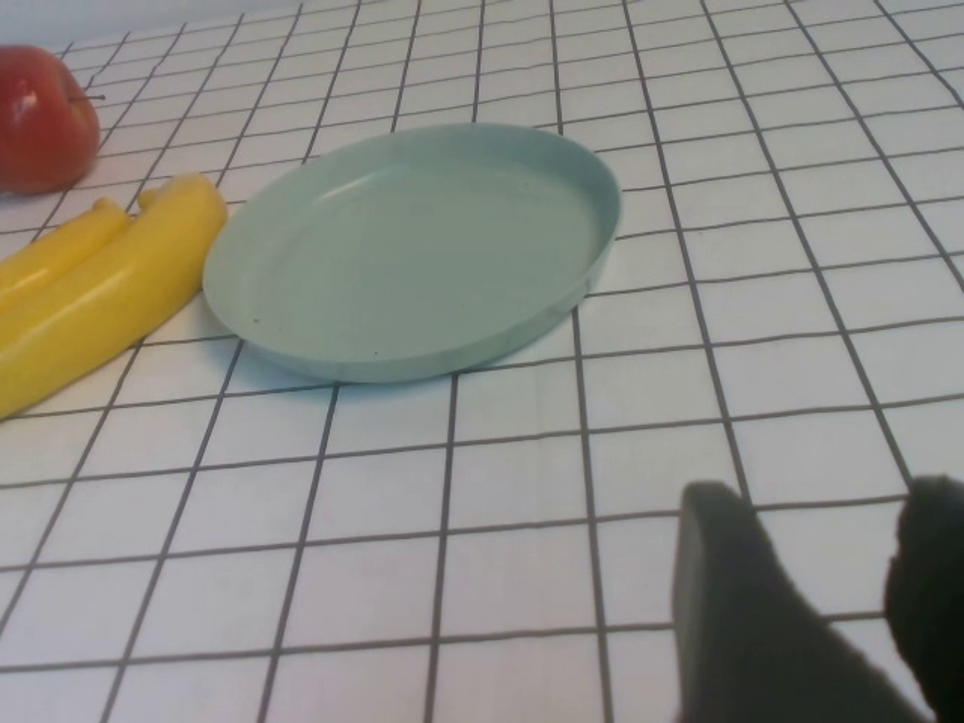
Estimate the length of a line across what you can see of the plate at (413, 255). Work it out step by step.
Real size ~ 18.9 cm
Edge pixels: (211, 305), (619, 203)
Size in the image = sqrt((619 - 211)**2 + (305 - 203)**2) = 421 px
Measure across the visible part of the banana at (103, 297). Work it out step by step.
Real size ~ 4.0 cm
Edge pixels: (78, 266), (137, 338)
Size in the image = sqrt((137 - 78)**2 + (338 - 266)**2) = 93 px
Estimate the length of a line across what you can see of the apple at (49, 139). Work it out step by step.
Real size ~ 7.9 cm
Edge pixels: (49, 53), (49, 190)
Size in the image = 190 - 53 = 137 px
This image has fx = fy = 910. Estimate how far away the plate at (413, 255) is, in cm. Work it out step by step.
Distance from the camera = focal length * real size / size in the image = 910 * 18.9 / 421 = 40.9 cm
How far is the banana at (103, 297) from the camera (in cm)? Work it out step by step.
Distance from the camera = focal length * real size / size in the image = 910 * 4.0 / 93 = 39.1 cm
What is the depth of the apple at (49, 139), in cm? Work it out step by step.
Distance from the camera = focal length * real size / size in the image = 910 * 7.9 / 137 = 52.5 cm
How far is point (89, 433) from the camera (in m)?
0.38
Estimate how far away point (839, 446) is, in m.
0.30
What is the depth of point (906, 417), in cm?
30.9
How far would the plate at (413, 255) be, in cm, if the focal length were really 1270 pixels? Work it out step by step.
Distance from the camera = focal length * real size / size in the image = 1270 * 18.9 / 421 = 57.0 cm
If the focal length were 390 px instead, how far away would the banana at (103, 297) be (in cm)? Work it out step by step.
Distance from the camera = focal length * real size / size in the image = 390 * 4.0 / 93 = 16.8 cm
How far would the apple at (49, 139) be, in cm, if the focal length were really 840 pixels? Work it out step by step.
Distance from the camera = focal length * real size / size in the image = 840 * 7.9 / 137 = 48.4 cm
